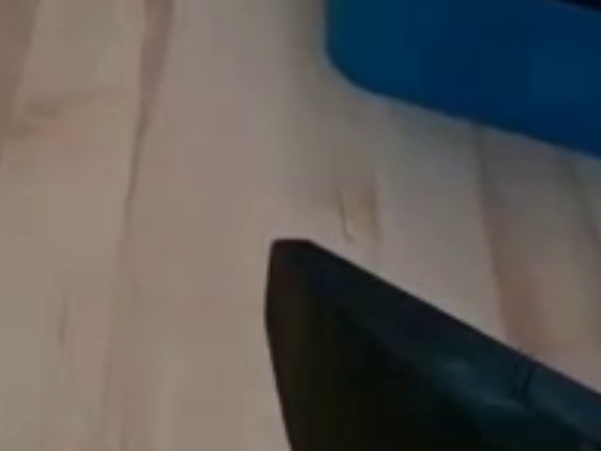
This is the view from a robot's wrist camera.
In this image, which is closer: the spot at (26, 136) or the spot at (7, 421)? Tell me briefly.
Looks like the spot at (7, 421).
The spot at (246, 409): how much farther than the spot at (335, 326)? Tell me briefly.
Just about 0.216 m.
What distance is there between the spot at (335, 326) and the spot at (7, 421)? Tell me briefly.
That's roughly 0.205 m.
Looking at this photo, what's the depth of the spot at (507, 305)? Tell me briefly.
Roughly 0.378 m from the viewpoint.
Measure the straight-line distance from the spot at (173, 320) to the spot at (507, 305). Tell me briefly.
My estimate is 0.125 m.
